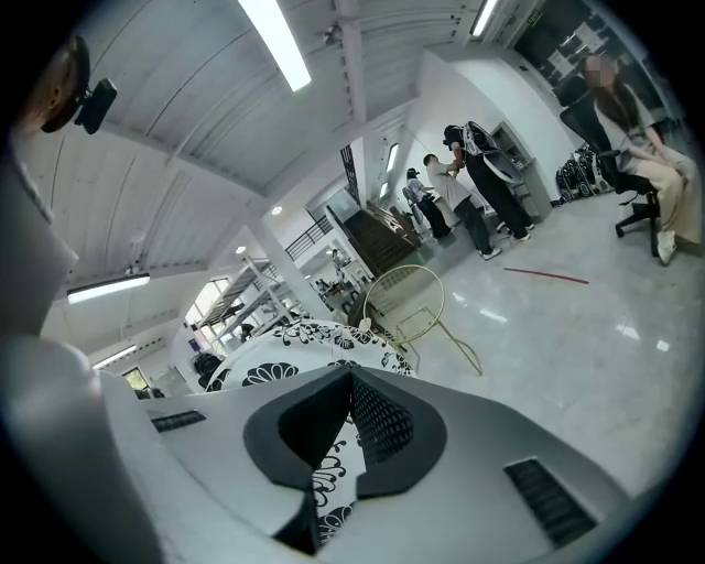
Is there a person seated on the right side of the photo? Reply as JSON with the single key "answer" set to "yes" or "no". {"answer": "yes"}
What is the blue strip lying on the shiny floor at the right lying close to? The strip is red, not blue.
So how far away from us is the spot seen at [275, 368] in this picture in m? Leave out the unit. 0.16
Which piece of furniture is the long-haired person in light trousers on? The person is on a black office chair.
